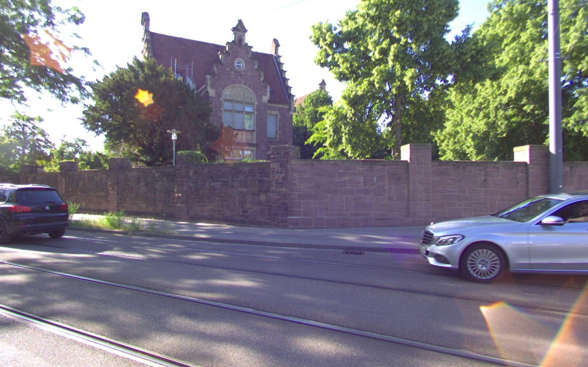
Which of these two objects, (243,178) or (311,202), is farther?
(243,178)

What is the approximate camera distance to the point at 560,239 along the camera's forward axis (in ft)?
19.5

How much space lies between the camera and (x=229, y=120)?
35.9 meters

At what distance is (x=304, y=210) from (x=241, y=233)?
2.26m

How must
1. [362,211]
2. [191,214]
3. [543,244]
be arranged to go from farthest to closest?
1. [191,214]
2. [362,211]
3. [543,244]

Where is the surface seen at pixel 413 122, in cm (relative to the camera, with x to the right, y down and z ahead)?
(717, -361, 2262)

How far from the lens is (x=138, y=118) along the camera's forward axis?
67.8 feet

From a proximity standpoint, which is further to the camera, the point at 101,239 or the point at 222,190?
the point at 222,190

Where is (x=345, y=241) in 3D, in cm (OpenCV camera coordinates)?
(134, 149, 971)

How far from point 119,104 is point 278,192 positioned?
48.6 ft

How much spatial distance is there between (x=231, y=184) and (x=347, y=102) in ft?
25.7

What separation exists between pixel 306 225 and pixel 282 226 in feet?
2.65

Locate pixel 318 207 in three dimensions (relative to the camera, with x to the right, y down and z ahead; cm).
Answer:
(80, 78, 1227)

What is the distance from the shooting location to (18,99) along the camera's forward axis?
70.2 feet

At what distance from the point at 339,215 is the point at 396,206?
6.47 ft

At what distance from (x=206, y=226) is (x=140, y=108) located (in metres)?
11.3

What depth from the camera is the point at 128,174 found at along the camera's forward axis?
16.7 m

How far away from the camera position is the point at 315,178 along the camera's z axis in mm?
12273

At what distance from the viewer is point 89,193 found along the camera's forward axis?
18.3 meters

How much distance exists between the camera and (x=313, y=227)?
39.9 ft

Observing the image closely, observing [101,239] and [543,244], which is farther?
[101,239]

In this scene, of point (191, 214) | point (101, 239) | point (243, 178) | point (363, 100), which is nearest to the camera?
point (101, 239)

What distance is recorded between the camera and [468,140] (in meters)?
40.4
